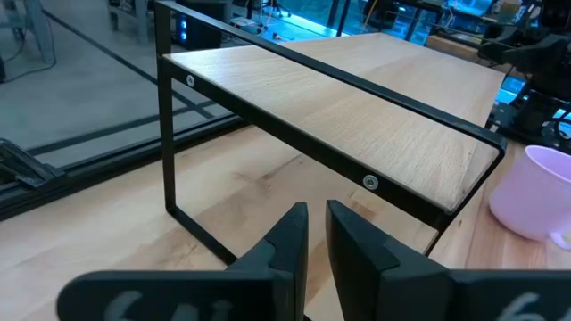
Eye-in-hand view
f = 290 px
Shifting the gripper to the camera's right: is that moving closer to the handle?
yes
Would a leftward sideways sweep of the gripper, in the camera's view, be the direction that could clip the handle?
no
